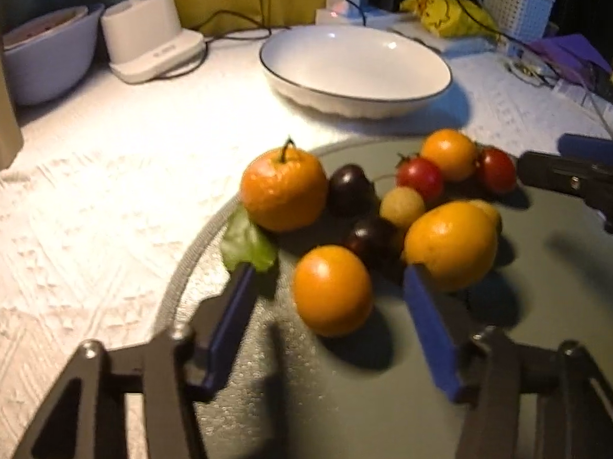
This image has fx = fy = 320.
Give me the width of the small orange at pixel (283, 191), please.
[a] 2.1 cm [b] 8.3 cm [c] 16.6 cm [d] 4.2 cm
[d]
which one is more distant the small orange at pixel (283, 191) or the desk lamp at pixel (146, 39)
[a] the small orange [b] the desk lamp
[b]
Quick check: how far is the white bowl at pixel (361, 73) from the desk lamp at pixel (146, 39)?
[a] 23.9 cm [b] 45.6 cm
[a]
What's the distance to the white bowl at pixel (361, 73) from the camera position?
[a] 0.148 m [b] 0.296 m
[b]
